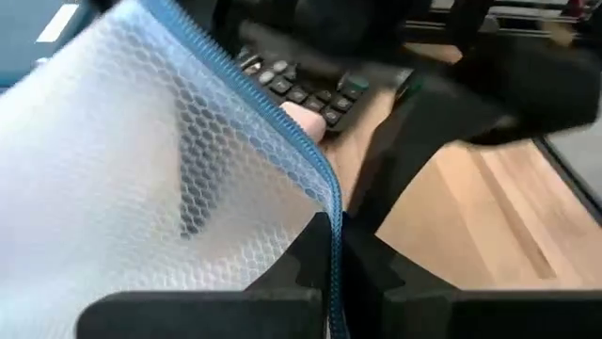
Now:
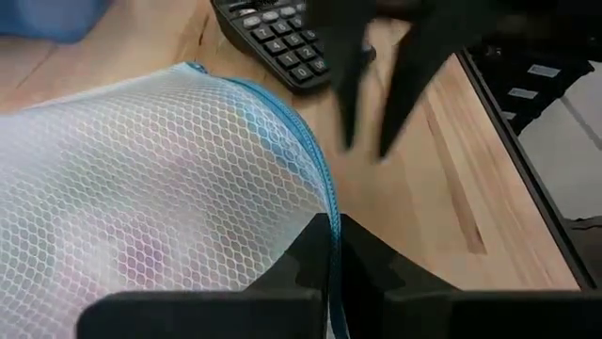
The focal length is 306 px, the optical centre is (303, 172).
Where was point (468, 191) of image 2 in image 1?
[522, 211]
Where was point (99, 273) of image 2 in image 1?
out of view
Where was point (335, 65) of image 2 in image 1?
moved
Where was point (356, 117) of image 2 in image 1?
moved
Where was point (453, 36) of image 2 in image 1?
moved
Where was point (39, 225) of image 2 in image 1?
hidden
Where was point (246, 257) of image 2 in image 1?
hidden
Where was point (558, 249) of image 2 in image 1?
out of view
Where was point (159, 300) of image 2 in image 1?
on the gripper
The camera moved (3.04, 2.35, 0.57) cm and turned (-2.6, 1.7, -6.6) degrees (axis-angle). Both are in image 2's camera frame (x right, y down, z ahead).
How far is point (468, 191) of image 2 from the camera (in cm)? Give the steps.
Same point in image 1: (522, 211)
Lens distortion: small
Without the rotation = (522, 211) rotated by (2.6, -1.7, 6.6) degrees = (502, 220)
Shift in x = 502 - 468 = 34 px
Pixels from centre = 502 - 303 = 199 px
Depth = (focal length × move right - pixels from centre × move ahead) / shift = (306 × 3.04 - 199 × 0.57) / 34 = (930.24 - 113.43) / 34 = 816.81 / 34 = 24.0 cm
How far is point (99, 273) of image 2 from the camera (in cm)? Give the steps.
Same point in image 1: out of view, so can't triangulate
Depth by eye ≈ 13.6 cm
